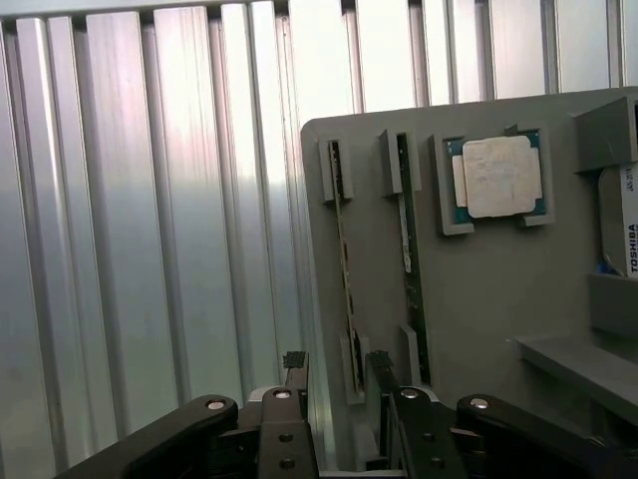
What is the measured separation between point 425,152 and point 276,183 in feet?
0.292

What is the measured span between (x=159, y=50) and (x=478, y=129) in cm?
19.5

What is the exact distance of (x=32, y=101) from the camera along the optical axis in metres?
0.232

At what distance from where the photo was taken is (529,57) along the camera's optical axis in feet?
0.772

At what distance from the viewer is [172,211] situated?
23.6 centimetres

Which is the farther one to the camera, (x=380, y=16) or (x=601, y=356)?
(x=380, y=16)

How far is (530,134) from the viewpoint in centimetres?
21.8

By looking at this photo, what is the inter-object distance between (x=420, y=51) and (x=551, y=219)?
12.5 centimetres

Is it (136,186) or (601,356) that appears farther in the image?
(136,186)

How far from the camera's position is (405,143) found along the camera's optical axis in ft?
0.671

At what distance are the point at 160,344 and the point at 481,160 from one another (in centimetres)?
21.6

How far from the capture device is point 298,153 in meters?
0.236

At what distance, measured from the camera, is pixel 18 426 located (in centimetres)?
23.9

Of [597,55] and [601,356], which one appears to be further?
[597,55]

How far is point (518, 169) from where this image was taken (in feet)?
0.710

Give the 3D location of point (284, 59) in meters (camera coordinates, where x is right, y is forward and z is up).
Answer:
(-0.020, 0.234, 0.111)

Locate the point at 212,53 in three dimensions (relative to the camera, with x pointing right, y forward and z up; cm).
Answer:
(-6.3, 23.5, 11.5)

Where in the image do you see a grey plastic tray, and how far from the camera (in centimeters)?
(498, 299), 23.2 centimeters
